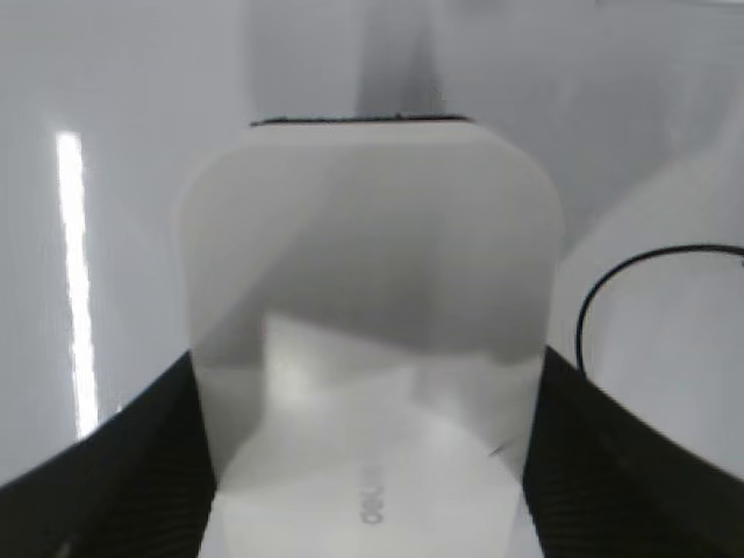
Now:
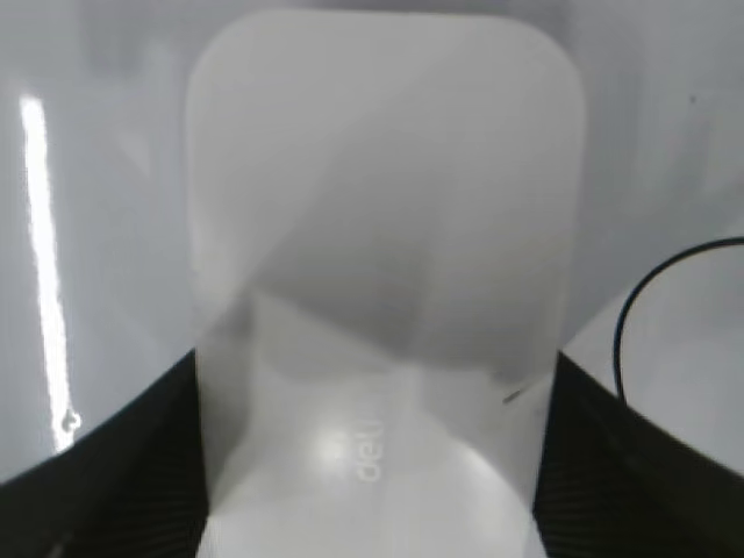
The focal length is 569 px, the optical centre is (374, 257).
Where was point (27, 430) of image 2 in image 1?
[77, 418]
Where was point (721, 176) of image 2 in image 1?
[659, 193]
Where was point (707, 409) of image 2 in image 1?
[665, 398]
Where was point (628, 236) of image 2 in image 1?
[583, 245]
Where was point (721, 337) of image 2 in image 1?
[671, 333]
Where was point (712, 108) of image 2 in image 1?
[646, 137]
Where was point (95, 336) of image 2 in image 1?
[137, 335]
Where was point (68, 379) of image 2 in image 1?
[113, 372]
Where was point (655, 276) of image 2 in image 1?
[608, 279]
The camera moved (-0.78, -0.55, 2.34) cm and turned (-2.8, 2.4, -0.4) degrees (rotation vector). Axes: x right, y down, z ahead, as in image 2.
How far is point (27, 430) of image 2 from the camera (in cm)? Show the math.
Same point in image 1: (77, 418)
Lens distortion: small
With the camera's turn undone = (77, 418) rotated by (2.8, -2.4, 0.4) degrees = (49, 390)
Shift in y = 390 - 430 = -40 px
Pixels from centre = 390 - 257 = 133 px
Depth = (focal length * move down - pixels from centre * move ahead) / shift = (569 * (-0.55) - 133 * 2.34) / (-40) = (-312.95 - 311.22) / (-40) = -624.17 / (-40) = 15.6 cm
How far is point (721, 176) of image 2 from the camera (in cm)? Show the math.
Same point in image 1: (659, 193)
Lens distortion: small
With the camera's turn undone = (659, 193) rotated by (2.8, -2.4, 0.4) degrees = (632, 168)
Shift in x = 632 - 721 = -89 px
Pixels from centre = 632 - 374 = 258 px
Depth = (focal length * move right - pixels from centre * move ahead) / shift = (569 * (-0.78) - 258 * 2.34) / (-89) = (-443.82 - 603.72) / (-89) = -1047.54 / (-89) = 11.8 cm
